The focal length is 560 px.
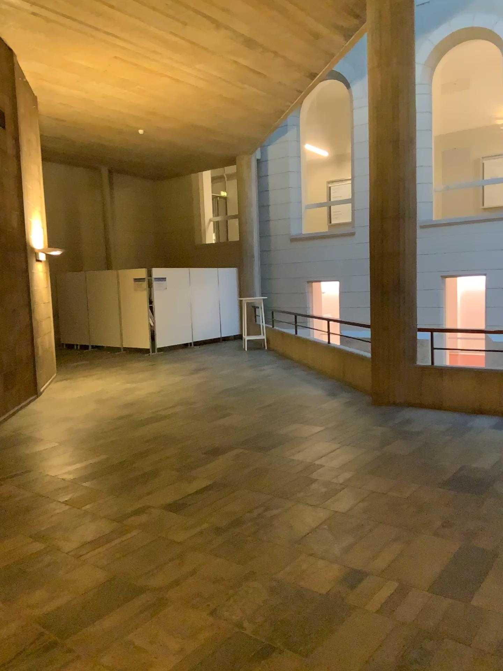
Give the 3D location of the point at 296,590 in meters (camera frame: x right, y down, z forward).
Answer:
(0.23, 1.30, 2.76)

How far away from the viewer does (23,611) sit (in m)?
2.65

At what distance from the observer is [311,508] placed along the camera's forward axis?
373cm

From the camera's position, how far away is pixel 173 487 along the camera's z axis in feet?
13.7

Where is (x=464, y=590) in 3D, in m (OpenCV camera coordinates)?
(1.04, 1.27, 2.71)

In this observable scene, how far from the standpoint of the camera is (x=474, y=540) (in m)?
3.21

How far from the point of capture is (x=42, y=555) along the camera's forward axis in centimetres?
319

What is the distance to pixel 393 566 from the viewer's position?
9.68 feet

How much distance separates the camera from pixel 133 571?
117 inches

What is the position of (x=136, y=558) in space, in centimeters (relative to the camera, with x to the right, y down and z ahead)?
(-64, 129, 312)

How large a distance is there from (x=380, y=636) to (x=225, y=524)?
1.34 meters

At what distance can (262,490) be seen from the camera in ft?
13.4

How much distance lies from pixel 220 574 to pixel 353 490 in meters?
1.43

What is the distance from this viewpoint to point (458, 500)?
377 centimetres
